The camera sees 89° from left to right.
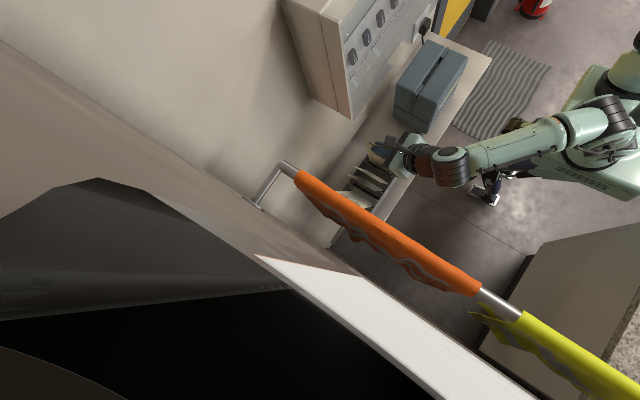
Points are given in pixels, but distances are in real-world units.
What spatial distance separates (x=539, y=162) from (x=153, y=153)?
4.130 feet

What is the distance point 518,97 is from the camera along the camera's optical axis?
76.30 inches

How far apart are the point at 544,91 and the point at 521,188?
0.624 metres

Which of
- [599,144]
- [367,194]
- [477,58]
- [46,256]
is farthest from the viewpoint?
[477,58]

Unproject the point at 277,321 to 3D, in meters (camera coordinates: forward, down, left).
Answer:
(0.041, 0.015, 0.005)

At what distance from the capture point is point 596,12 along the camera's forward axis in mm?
1993

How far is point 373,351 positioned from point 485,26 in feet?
8.377

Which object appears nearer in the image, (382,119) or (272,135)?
(272,135)

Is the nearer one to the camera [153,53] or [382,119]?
[153,53]

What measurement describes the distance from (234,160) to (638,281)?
111.7cm

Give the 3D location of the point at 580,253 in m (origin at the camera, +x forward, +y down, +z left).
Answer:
(1.254, 0.207, -1.006)

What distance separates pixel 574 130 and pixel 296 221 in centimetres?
75.4

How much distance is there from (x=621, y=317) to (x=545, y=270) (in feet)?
1.935

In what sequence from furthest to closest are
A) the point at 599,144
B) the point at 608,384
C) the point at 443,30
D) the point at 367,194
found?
the point at 443,30 → the point at 367,194 → the point at 599,144 → the point at 608,384

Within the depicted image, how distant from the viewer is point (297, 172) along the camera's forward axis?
18.86 inches

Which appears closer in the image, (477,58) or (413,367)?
(413,367)

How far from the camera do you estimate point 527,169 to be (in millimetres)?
1297

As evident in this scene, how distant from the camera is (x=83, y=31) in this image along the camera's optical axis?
0.895 ft

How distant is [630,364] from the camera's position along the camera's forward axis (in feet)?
2.687

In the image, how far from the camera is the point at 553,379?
3.185ft

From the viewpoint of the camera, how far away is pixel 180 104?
40.1cm

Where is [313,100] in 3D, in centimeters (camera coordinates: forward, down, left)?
(69.7, -21.4, 1.4)

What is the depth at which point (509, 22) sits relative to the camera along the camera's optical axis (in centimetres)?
206.8
